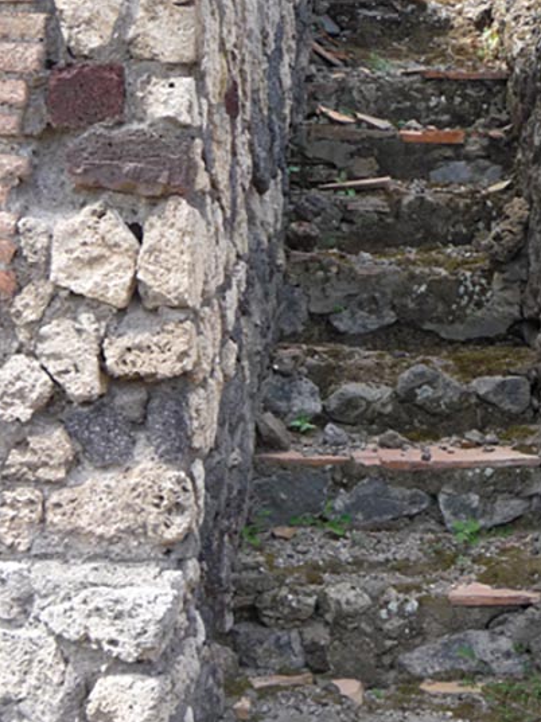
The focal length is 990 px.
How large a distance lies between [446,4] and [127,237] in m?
3.98

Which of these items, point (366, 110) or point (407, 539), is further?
point (366, 110)

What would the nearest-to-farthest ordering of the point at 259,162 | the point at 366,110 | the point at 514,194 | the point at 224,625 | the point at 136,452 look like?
the point at 136,452 < the point at 224,625 < the point at 259,162 < the point at 514,194 < the point at 366,110

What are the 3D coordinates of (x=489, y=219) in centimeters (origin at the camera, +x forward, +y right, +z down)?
(392, 86, -56)

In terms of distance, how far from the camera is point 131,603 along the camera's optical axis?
202 centimetres

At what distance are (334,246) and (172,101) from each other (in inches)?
76.0

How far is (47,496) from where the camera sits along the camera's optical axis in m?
2.11

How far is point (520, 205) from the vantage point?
12.1ft

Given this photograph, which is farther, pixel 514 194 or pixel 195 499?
pixel 514 194

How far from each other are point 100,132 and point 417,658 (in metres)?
1.62

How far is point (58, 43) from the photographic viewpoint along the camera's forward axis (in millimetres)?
2135

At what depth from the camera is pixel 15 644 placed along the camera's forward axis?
6.82 feet

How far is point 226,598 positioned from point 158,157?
1.26 metres

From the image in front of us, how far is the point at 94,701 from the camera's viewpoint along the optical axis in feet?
6.67

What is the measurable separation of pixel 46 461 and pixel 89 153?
64cm

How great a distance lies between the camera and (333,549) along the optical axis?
9.75ft

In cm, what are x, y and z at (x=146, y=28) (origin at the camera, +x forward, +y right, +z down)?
(210, -25, -67)

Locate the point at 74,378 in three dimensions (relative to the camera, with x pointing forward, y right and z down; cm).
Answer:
(210, -40, 4)

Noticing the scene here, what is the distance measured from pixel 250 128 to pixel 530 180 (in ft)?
3.77

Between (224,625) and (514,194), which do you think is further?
(514,194)

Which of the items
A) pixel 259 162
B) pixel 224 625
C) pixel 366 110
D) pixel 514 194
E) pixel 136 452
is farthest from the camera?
pixel 366 110

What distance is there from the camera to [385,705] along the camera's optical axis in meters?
2.58

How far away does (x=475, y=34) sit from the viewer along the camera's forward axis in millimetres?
5222
